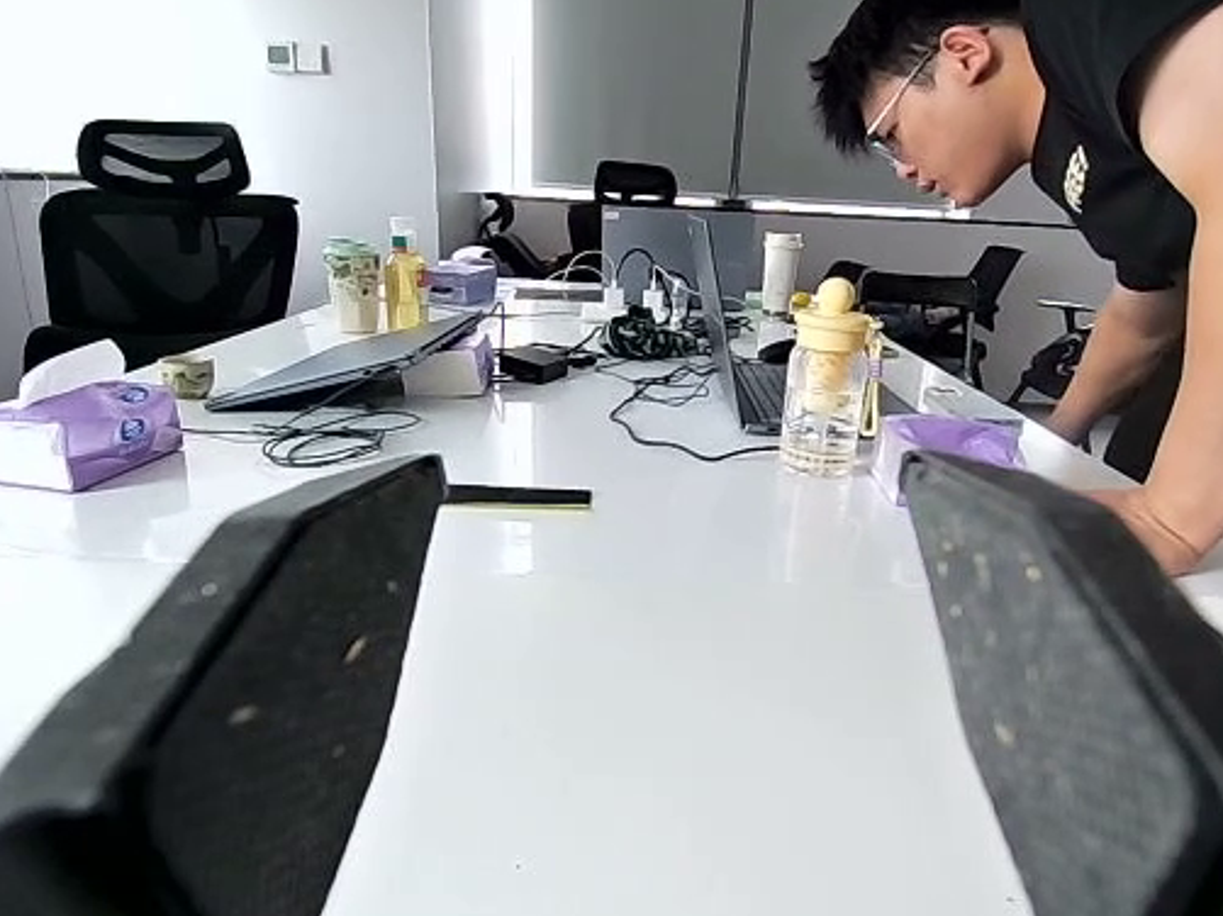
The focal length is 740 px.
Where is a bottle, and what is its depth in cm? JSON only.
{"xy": [827, 369], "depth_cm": 69.5}
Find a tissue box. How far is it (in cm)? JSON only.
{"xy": [81, 437], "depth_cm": 58.2}
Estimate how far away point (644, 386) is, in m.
0.987
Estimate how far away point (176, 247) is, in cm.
152.1
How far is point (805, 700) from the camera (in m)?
0.396
